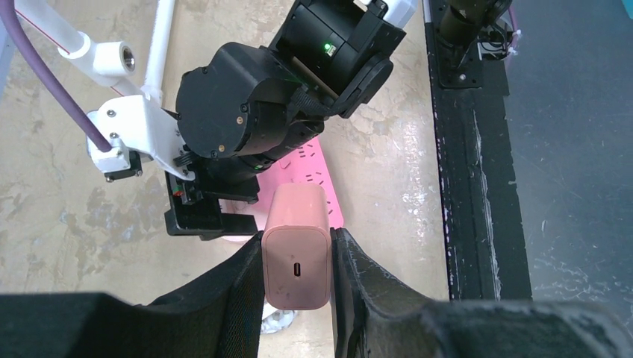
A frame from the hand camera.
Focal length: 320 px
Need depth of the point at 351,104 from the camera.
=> Around 9.7 inches
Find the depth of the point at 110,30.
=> Around 21.6 inches
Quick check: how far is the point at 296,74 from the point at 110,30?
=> Around 19.9 inches
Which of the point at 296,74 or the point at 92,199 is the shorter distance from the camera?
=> The point at 296,74
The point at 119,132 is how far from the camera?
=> Around 8.9 inches
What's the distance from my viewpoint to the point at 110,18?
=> Around 21.9 inches
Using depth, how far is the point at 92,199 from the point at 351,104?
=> Around 17.3 inches
